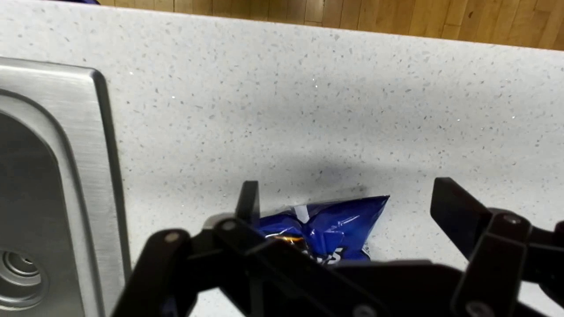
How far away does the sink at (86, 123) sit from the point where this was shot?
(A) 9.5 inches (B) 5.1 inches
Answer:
(A) 9.5 inches
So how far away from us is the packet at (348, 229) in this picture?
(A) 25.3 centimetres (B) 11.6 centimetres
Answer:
(A) 25.3 centimetres
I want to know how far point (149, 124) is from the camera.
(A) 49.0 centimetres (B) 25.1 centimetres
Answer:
(B) 25.1 centimetres
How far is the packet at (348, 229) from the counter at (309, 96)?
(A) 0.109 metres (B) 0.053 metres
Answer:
(A) 0.109 metres
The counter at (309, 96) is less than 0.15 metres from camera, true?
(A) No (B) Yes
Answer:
(A) No
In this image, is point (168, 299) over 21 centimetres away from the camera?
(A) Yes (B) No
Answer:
(B) No
